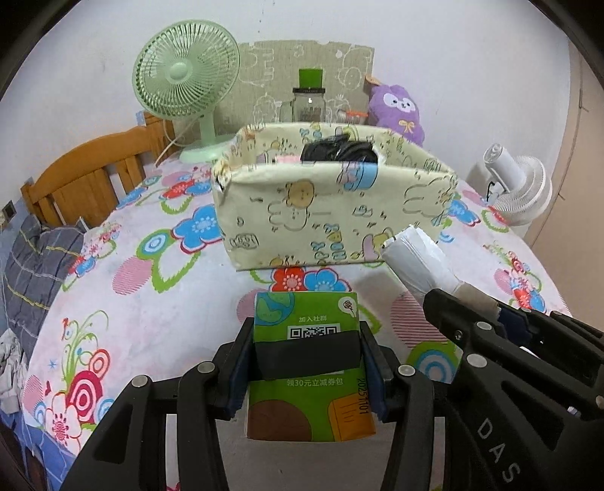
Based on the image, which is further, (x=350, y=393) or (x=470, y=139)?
(x=470, y=139)

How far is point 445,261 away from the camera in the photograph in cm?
11.9

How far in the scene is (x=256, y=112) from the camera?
0.520 m

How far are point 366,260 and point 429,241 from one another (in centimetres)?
8.9

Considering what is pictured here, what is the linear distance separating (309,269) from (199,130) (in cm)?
56.5

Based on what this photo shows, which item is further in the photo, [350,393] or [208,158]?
[208,158]

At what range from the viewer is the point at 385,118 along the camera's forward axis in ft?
1.478

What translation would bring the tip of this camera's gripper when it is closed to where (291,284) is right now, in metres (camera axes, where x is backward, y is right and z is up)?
(-0.067, -0.011, 0.017)

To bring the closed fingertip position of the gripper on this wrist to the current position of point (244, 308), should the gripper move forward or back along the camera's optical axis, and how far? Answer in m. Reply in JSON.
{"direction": "forward", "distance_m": 0.049}

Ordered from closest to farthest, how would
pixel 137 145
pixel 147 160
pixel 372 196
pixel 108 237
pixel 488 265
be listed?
pixel 372 196
pixel 488 265
pixel 108 237
pixel 137 145
pixel 147 160

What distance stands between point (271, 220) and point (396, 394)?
13.7 cm

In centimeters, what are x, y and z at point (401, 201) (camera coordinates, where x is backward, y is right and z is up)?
(-16.3, 7.4, 4.8)

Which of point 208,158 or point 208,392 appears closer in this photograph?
point 208,392

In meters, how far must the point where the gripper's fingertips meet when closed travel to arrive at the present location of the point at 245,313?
0.065

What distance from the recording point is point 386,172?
0.145 metres

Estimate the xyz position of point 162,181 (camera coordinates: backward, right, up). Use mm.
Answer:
(-371, -276, 160)

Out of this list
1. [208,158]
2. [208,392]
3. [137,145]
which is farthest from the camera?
[137,145]

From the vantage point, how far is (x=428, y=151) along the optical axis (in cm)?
61.4

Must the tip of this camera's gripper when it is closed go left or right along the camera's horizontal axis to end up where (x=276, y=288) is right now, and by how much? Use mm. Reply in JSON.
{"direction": "left", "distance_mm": 23}

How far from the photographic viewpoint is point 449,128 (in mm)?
553

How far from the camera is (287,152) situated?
26.4 centimetres

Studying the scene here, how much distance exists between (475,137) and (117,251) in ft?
3.296

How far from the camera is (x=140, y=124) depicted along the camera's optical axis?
0.455m

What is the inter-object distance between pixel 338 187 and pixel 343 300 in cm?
8.1

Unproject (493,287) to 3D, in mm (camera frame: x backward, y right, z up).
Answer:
(-191, 206, -25)

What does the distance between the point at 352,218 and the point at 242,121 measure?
1.788 feet

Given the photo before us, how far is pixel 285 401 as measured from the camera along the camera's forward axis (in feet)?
0.262
